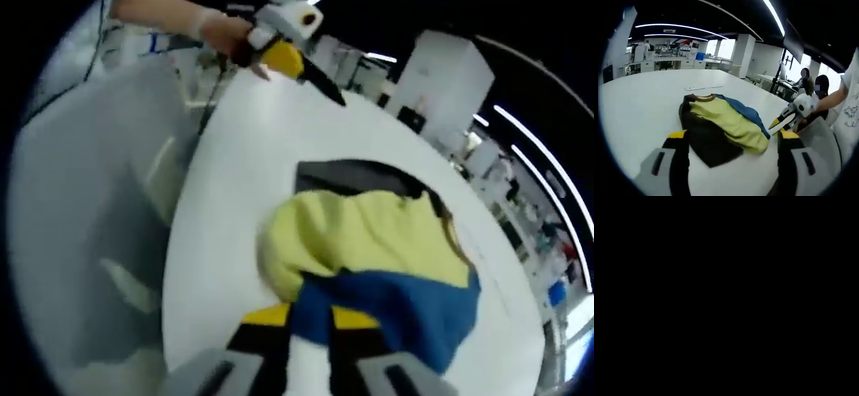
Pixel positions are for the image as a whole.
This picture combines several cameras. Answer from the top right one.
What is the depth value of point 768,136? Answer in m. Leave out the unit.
0.286
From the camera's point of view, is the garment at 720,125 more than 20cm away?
yes
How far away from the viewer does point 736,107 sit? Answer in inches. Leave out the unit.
15.8
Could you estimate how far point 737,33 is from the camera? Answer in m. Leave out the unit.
4.258
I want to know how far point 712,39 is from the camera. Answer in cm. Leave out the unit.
606.1
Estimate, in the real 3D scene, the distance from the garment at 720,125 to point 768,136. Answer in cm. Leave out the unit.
19.2
